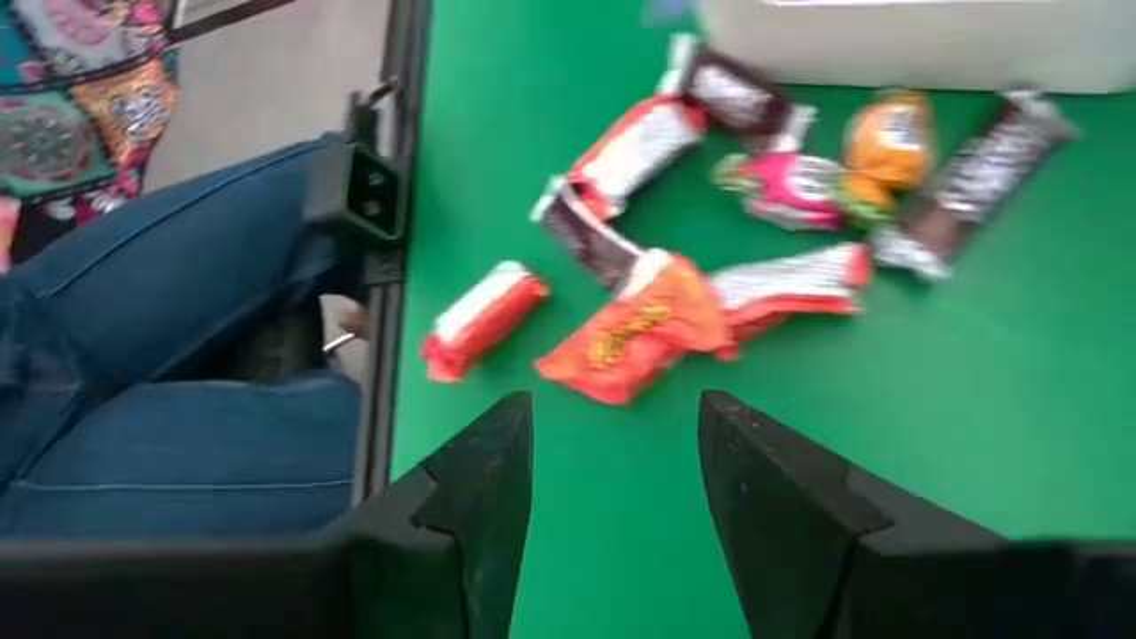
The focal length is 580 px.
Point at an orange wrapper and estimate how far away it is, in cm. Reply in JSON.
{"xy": [661, 320], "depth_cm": 24.6}
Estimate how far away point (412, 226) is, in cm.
33.5
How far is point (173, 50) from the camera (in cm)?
188.9
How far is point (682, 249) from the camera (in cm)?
27.2
